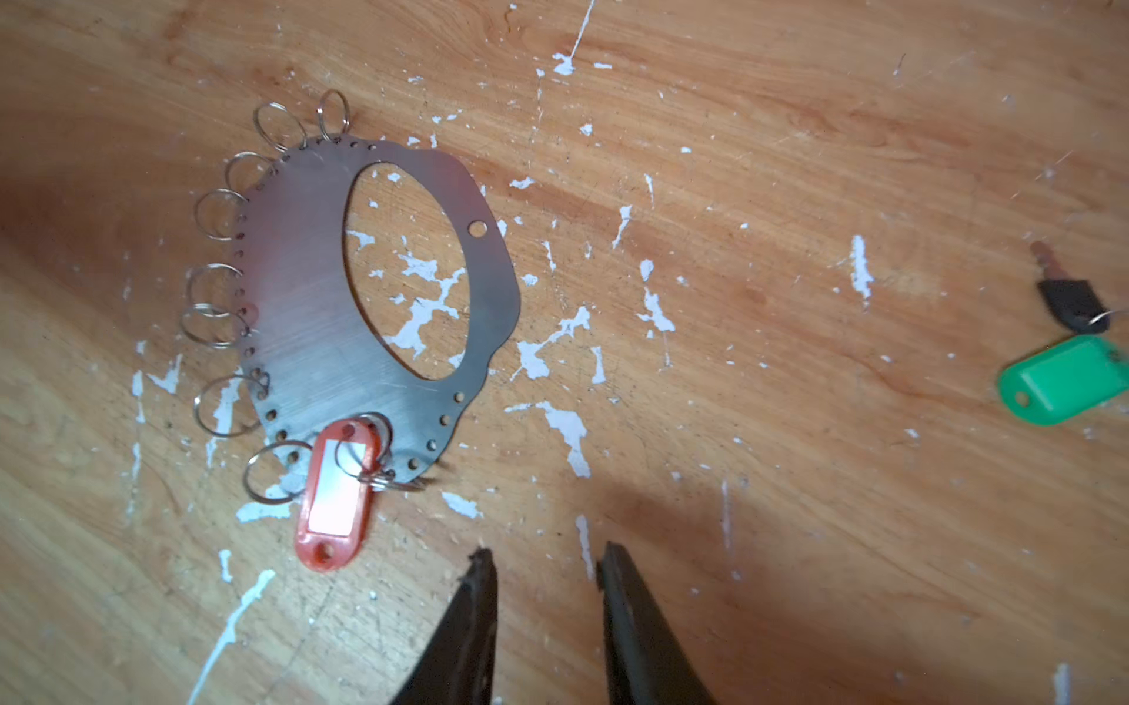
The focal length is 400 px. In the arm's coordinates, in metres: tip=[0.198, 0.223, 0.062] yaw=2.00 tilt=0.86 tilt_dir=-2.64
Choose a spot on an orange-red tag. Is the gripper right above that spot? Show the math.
Orange-red tag: at (336, 502)
Spot straight below the gripper: (565, 554)
Error right in the picture ≈ -0.084 m
Error up in the picture ≈ 0.015 m
Picture right, in the arm's axes = (cos(yaw), sin(yaw)) = (cos(2.00), sin(2.00)) = (-0.416, 0.909)
Picture up, in the arm's axes = (-sin(yaw), cos(yaw)) = (-0.909, -0.416)
Move = error right × picture right + error up × picture up = -0.084 × (-0.416, 0.909) + 0.015 × (-0.909, -0.416) = (0.021, -0.083) m
New position = tip + move = (0.198, 0.223) + (0.021, -0.083) = (0.219, 0.140) m
Distance to move = √(0.021² + (-0.083)²) = 0.086 m
Lined up (within 0.02 m)? 0.086 ≥ 0.02, so no
